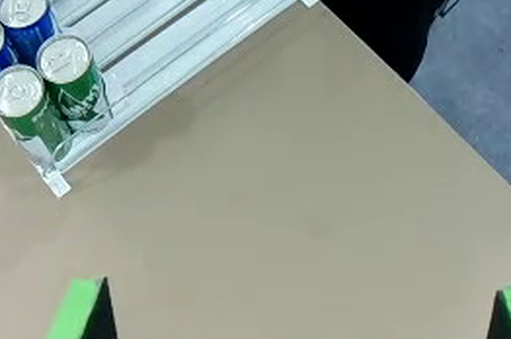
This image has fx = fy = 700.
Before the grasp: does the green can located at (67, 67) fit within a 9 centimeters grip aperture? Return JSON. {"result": true}
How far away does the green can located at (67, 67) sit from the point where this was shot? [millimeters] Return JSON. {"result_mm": 618}
